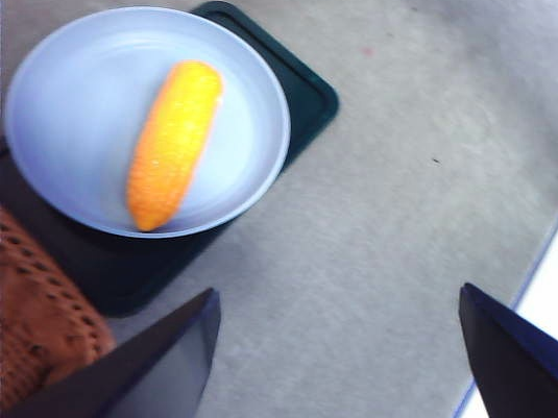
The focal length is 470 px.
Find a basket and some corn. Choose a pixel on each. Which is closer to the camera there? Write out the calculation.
Basket: pixel (38, 325), depth ≈ 29.1 cm
Corn: pixel (174, 143), depth ≈ 35.3 cm
Comparison: 29.1 < 35.3
Answer: basket
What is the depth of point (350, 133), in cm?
44.7
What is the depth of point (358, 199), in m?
0.420
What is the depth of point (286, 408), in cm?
33.6
